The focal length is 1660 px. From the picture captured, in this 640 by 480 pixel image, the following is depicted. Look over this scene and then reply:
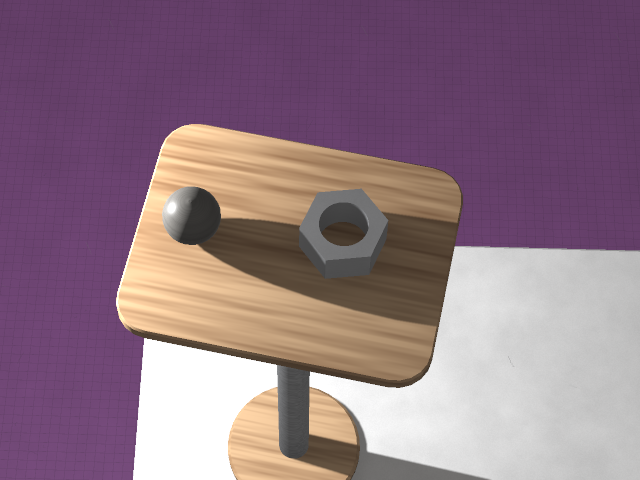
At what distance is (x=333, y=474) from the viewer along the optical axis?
1.073m

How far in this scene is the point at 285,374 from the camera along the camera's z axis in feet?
3.145

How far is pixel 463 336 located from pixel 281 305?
1.085ft

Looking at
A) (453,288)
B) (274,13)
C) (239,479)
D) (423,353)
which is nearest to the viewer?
(423,353)

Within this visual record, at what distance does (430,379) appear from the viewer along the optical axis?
3.654 ft

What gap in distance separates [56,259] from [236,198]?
1202mm

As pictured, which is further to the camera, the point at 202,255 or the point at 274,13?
the point at 274,13

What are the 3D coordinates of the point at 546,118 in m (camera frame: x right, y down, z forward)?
(0.290, -0.156, 2.122)

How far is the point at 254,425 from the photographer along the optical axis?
1.088m

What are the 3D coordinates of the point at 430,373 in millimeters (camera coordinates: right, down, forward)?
(74, 90, 1116)

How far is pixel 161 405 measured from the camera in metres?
1.103

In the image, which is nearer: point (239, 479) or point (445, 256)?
point (445, 256)

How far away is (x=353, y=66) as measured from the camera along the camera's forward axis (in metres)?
2.156

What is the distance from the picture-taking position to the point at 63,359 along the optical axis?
6.419 ft

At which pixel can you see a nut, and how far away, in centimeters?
[343, 211], 83.4 centimeters

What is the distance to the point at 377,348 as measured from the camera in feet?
2.661

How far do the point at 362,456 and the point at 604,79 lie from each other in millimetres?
1171

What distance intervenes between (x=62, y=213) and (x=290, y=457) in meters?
1.032
